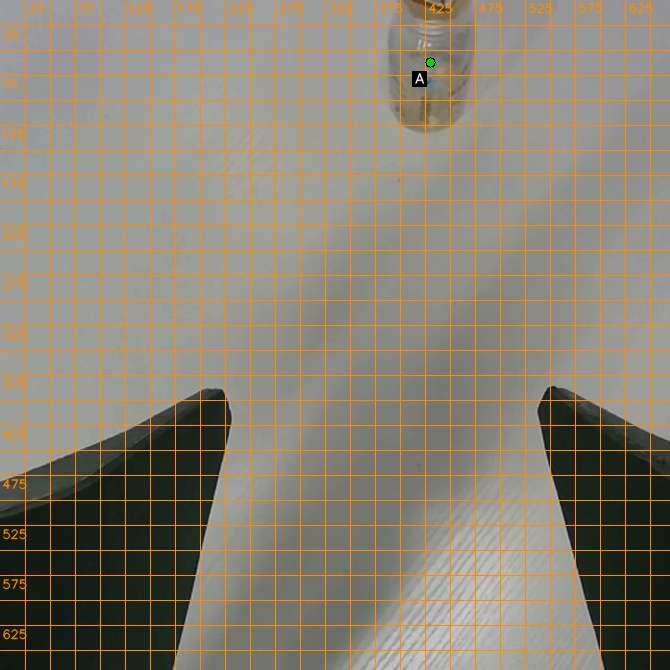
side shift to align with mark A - 25 millimetres right
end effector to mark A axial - 231 millimetres
